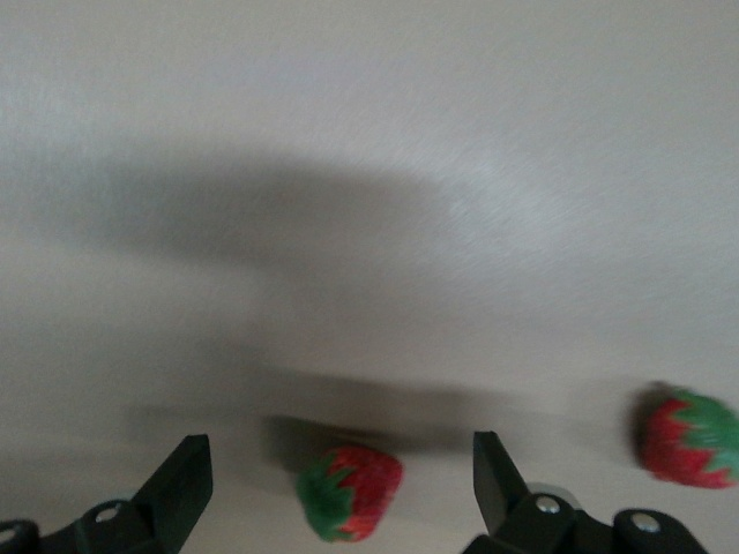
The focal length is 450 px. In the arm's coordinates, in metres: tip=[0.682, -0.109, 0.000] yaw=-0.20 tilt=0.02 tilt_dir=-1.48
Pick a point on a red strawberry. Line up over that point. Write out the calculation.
Red strawberry: at (344, 493)
Where the gripper would land: (343, 441)
Gap right in the image ~ 0.000 m
Gap up in the image ~ -0.012 m
Image right, in the arm's axes = (cos(yaw), sin(yaw)) = (cos(-0.20), sin(-0.20)) = (0.980, -0.199)
Image up, in the arm's axes = (-sin(yaw), cos(yaw)) = (0.199, 0.980)
Move = gap right * image right + gap up * image up = 0.000 * (0.980, -0.199) + (-0.012) * (0.199, 0.980) = (-0.002, -0.012) m
Goal = tip + move = (0.682, -0.109) + (-0.002, -0.012) = (0.680, -0.121) m
Length of the move = sqrt((-0.002)**2 + (-0.012)**2) = 0.012 m
Lined up before the move (within 0.02 m)? 0.012 < 0.02, so yes
